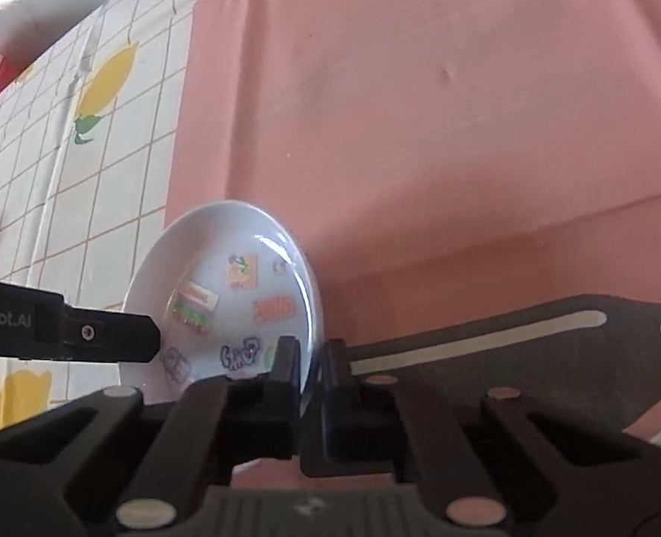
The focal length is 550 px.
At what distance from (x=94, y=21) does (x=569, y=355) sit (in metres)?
0.47

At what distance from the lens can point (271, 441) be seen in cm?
9.4

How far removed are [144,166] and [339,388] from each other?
23.9 centimetres

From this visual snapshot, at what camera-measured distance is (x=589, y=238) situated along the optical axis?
158mm

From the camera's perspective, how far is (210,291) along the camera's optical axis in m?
0.20

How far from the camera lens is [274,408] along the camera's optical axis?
0.317 ft

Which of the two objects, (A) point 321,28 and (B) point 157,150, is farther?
(B) point 157,150

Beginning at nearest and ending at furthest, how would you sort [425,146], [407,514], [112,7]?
[407,514]
[425,146]
[112,7]

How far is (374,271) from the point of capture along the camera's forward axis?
0.647ft

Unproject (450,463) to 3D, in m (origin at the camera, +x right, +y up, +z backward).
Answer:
(0.016, -0.026, -0.070)

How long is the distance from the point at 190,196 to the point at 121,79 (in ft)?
0.50

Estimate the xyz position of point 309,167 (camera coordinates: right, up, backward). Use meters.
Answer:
(-0.009, 0.042, -0.231)

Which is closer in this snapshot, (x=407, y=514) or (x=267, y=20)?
(x=407, y=514)

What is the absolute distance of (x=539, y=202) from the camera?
0.17 meters

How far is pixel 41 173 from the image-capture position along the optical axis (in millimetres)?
382

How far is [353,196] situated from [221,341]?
74 mm

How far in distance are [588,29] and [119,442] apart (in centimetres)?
19.7

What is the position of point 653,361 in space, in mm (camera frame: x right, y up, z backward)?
(90, -28, -137)

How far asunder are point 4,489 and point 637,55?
0.21 meters

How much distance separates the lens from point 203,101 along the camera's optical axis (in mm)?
291

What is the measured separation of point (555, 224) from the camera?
166 millimetres

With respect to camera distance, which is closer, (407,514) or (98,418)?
(407,514)

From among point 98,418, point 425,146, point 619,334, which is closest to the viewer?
point 98,418
